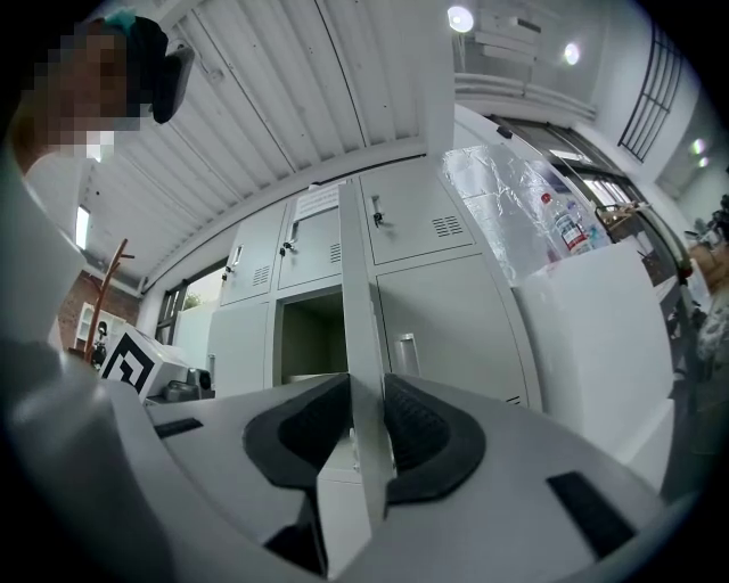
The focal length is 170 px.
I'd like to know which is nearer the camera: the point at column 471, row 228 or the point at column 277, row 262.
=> The point at column 471, row 228 is closest.
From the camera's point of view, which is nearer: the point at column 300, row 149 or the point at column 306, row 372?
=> Looks like the point at column 306, row 372.
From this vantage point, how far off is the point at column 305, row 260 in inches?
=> That's 19.1 inches.
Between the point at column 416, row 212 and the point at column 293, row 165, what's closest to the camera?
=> I'd say the point at column 416, row 212.
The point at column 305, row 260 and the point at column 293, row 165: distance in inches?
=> About 59.7 inches.
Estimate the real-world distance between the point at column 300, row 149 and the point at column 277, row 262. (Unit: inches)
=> 56.2 inches or so.
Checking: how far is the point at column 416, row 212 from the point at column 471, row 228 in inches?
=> They're about 6.1 inches apart.
